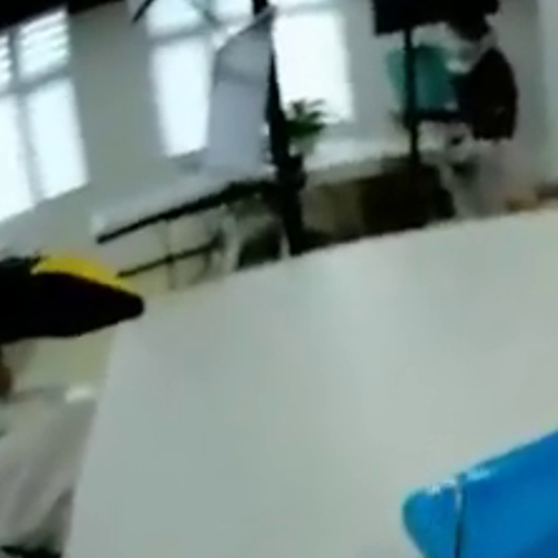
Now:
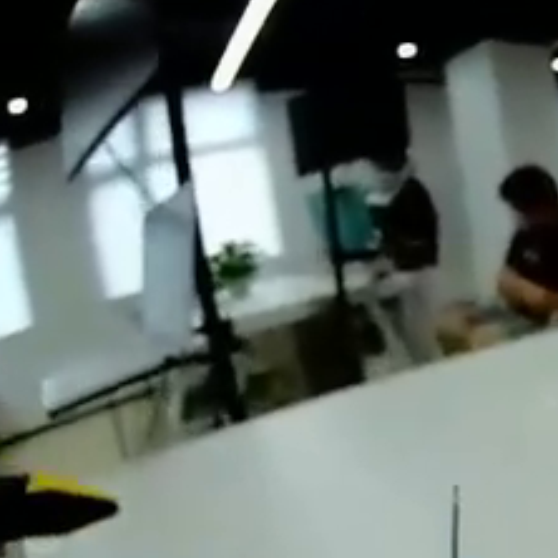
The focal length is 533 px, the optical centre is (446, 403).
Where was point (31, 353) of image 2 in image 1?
[84, 201]
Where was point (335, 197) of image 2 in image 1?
[415, 56]
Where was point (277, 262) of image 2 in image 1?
[347, 125]
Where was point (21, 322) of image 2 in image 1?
[75, 181]
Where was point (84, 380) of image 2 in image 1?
[137, 209]
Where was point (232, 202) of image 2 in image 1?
[304, 64]
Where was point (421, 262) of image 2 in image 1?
[498, 133]
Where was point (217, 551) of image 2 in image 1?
[268, 370]
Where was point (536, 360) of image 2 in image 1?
out of view
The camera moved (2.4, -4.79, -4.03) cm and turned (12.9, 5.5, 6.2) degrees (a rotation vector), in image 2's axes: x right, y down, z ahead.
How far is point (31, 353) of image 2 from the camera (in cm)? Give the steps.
Match in image 1: (84, 201)
Lens distortion: too large to triangulate
Depth by eye ≈ 284.6 cm
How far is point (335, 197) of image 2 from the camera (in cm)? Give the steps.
Match in image 1: (415, 56)
Lens distortion: too large to triangulate
Depth by eye ≈ 165.0 cm
